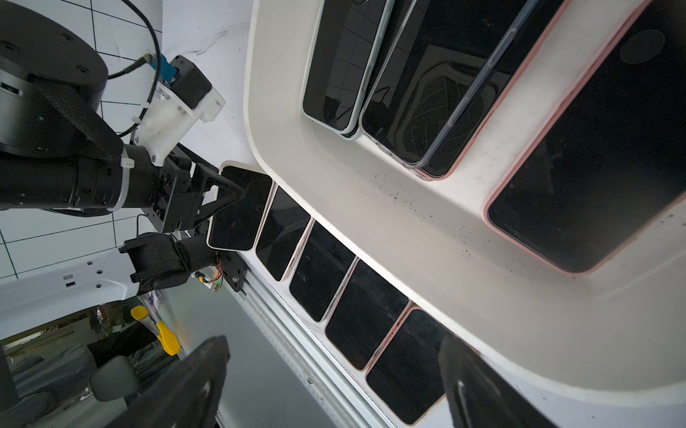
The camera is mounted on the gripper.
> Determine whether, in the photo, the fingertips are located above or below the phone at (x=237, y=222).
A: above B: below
B
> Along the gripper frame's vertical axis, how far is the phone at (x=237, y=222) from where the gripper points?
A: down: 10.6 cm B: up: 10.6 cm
A
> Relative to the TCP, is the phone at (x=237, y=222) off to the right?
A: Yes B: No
B
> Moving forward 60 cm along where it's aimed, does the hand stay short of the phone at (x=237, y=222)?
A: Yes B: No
B
